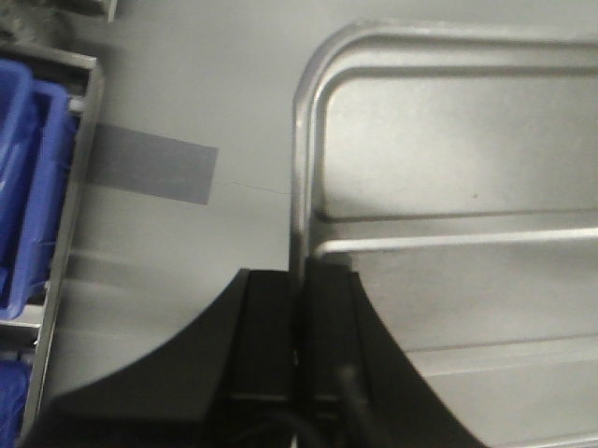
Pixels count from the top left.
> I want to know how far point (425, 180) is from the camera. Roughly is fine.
approx. 0.14 m
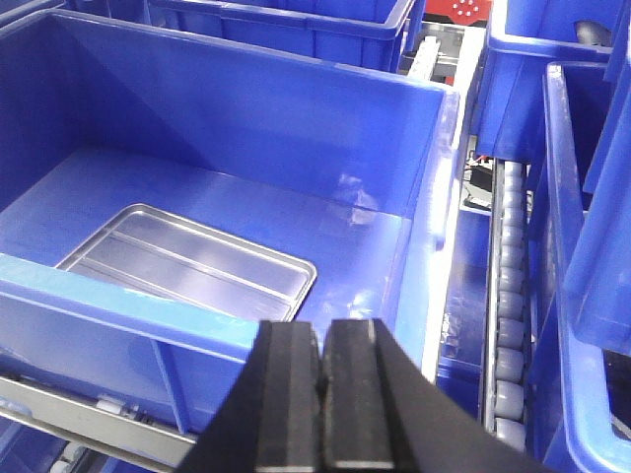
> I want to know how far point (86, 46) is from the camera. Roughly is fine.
approx. 0.57 m
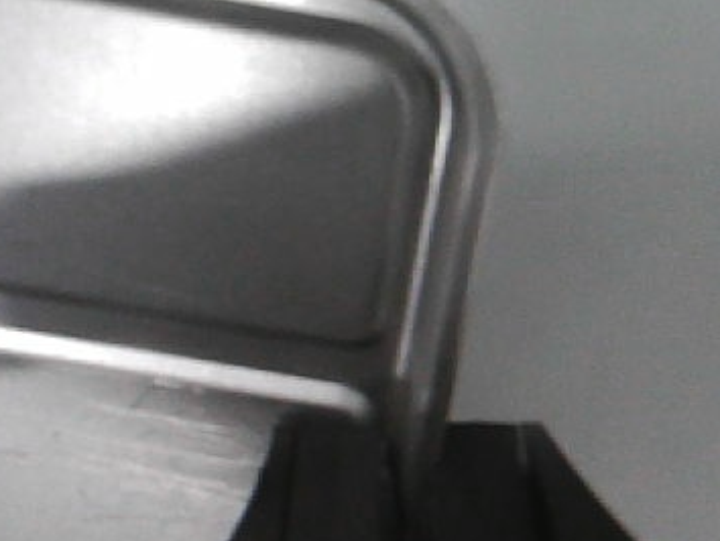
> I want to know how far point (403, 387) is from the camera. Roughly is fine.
approx. 0.12 m
